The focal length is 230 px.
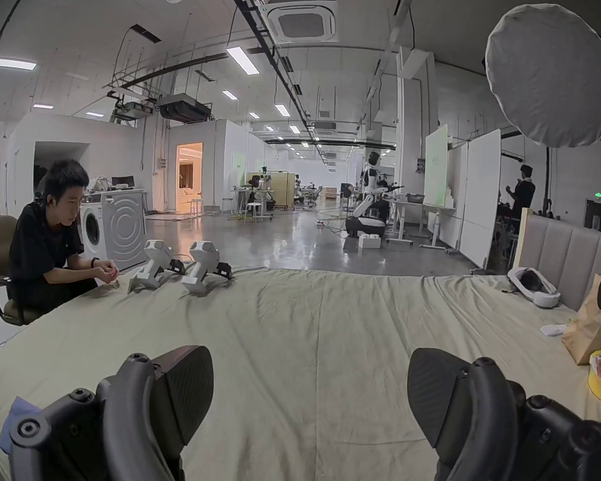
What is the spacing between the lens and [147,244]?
0.82 metres

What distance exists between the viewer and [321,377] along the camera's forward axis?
412 mm

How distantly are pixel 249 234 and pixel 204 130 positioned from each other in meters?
4.35

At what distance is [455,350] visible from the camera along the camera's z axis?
453 mm

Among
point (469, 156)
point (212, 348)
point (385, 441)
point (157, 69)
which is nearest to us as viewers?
point (385, 441)

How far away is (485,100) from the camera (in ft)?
15.68

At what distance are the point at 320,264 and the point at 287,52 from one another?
6033 mm

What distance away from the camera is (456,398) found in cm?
5.7

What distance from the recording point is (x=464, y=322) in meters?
0.57

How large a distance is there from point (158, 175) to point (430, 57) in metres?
8.68

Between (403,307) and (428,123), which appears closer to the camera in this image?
(403,307)

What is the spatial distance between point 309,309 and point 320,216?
5536mm

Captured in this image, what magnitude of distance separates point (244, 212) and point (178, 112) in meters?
3.58

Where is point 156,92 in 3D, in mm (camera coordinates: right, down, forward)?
(-4313, -4376, 5170)

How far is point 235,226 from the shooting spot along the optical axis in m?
4.92

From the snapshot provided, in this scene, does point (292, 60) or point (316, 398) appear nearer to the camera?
point (316, 398)

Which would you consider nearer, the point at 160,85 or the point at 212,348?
the point at 212,348

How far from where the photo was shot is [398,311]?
2.194ft

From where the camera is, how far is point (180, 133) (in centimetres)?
633.2

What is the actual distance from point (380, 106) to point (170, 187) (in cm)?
694.5

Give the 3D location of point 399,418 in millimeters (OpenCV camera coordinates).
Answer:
(166, 304, 297)

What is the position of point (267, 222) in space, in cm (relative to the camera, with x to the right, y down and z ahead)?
(-79.0, -43.7, 552.8)

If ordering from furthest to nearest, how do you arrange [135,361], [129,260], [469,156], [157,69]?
[157,69] > [469,156] > [129,260] > [135,361]
